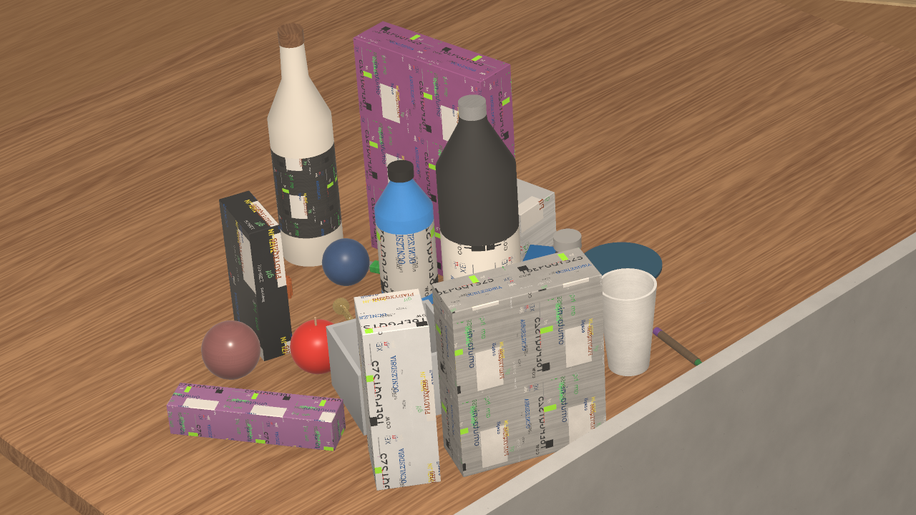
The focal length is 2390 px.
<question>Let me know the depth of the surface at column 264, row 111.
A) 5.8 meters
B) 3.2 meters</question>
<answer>B</answer>
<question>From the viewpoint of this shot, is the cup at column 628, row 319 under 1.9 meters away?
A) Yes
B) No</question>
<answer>B</answer>
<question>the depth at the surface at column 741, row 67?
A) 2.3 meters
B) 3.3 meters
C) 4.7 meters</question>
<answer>B</answer>
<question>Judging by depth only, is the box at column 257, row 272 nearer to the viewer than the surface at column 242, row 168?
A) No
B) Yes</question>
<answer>B</answer>
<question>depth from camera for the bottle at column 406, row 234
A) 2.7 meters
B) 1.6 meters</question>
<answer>A</answer>
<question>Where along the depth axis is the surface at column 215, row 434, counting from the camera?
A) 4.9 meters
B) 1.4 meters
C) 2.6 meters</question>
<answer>C</answer>
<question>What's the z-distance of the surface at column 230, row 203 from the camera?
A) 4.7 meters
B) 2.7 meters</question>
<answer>B</answer>
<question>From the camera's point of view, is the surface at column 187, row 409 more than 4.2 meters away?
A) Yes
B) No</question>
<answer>B</answer>
